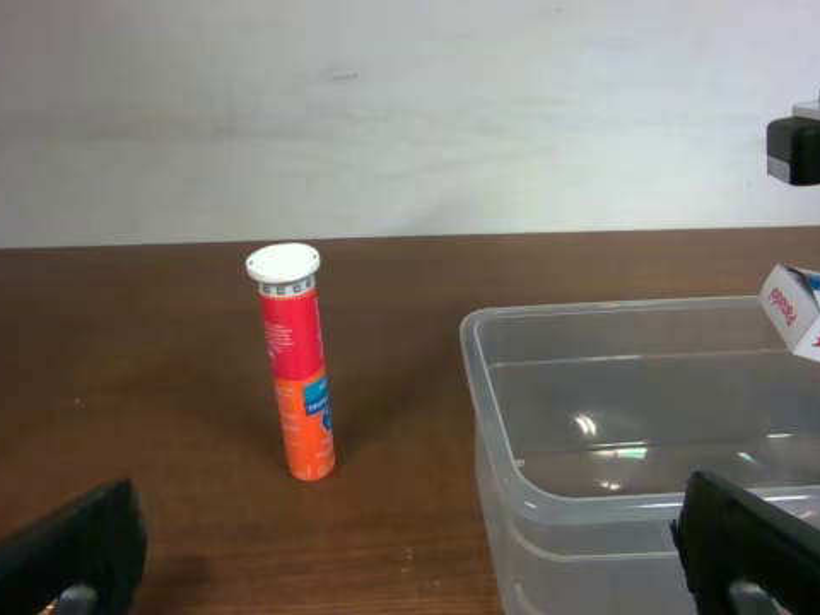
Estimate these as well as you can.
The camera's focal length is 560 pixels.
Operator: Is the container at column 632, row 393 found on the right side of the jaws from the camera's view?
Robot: Yes.
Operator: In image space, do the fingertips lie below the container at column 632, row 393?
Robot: Yes.
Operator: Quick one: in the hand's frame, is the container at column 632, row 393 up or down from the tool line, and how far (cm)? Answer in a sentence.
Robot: The gripper should go 11.4cm down.
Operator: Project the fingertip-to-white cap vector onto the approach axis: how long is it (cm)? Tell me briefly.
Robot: 17.4cm ahead.
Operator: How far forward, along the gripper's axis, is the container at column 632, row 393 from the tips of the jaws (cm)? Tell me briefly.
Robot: Roughly 19.8cm ahead of the tips.
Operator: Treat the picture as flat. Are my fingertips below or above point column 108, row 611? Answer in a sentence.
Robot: In the picture, the fingertips are above point column 108, row 611.
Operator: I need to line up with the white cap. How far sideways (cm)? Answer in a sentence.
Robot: My estimate is 6.4cm to the left.
